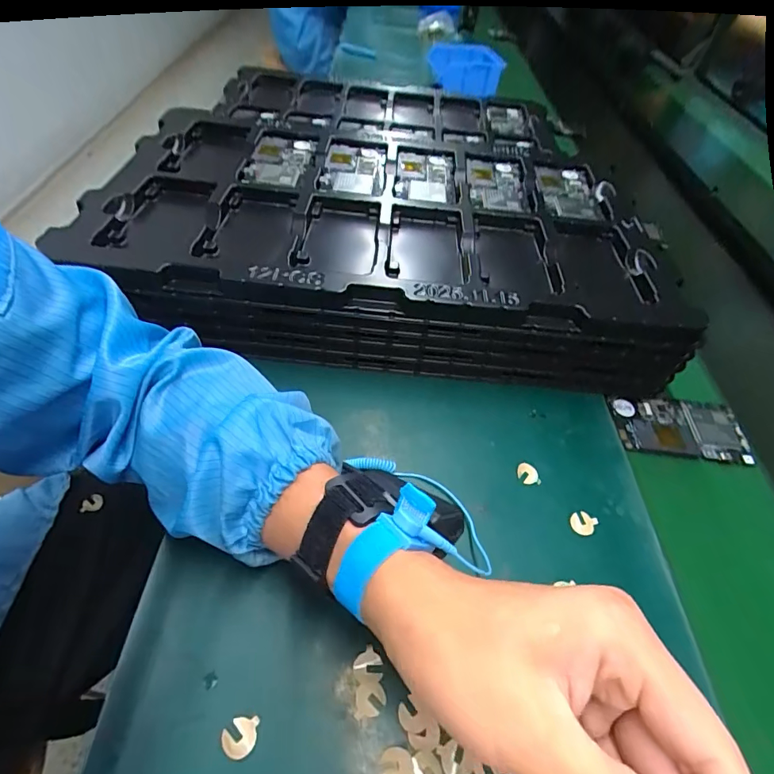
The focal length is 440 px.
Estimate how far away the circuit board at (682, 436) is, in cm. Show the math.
Opposite edges: (613, 419), (745, 437)
Actual size ≈ 12.7 cm
Size in the image = √((745 - 613)² + (437 - 419)²) = 133 px
Depth = focal length × actual size / size in the image = 440 × 12.7 / 133 = 42.0 cm
